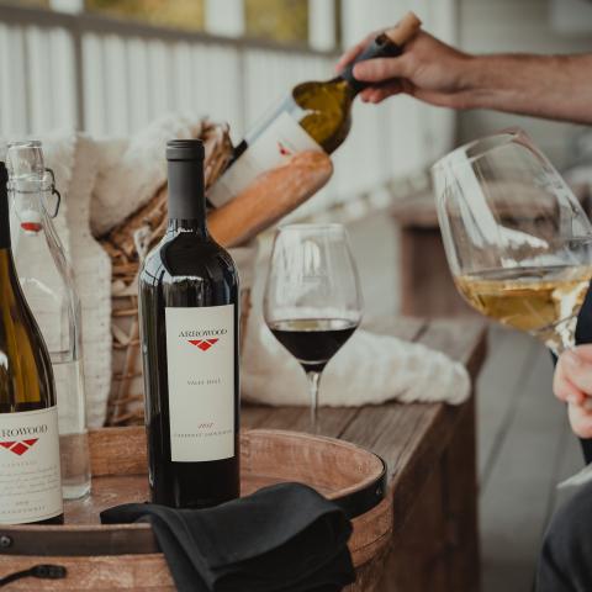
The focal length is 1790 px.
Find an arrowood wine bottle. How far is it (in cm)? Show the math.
Location: (189, 349)
Opposite edges: (184, 139), (194, 507)
Span in pixels = √((194 − 184)² + (507 − 139)²) = 368 px
Physical span ≈ 30.4 cm
Distance from the camera = focal length × physical span / span in pixels = 1790 × 30.4 / 368 = 147.9 cm
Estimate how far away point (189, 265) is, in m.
1.48
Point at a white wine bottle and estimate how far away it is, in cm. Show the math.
Location: (306, 119)
Opposite edges: (207, 200), (419, 22)
Span in pixels = √((419 − 207)² + (200 − 22)²) = 277 px
Physical span ≈ 30.9 cm
Distance from the camera = focal length × physical span / span in pixels = 1790 × 30.9 / 277 = 199.7 cm
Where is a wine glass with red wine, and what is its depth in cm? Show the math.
Location: (313, 296)
Opposite edges: (311, 225), (313, 429)
Span in pixels = √((313 − 311)² + (429 − 225)²) = 204 px
Physical span ≈ 19.5 cm
Distance from the camera = focal length × physical span / span in pixels = 1790 × 19.5 / 204 = 171.1 cm
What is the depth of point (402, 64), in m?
2.14
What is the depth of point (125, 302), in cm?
182.7
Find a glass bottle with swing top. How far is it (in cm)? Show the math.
Location: (51, 301)
Opposite edges: (24, 143), (83, 496)
Span in pixels = √((83 − 24)² + (496 − 143)²) = 358 px
Physical span ≈ 32.0 cm
Distance from the camera = focal length × physical span / span in pixels = 1790 × 32.0 / 358 = 160.0 cm
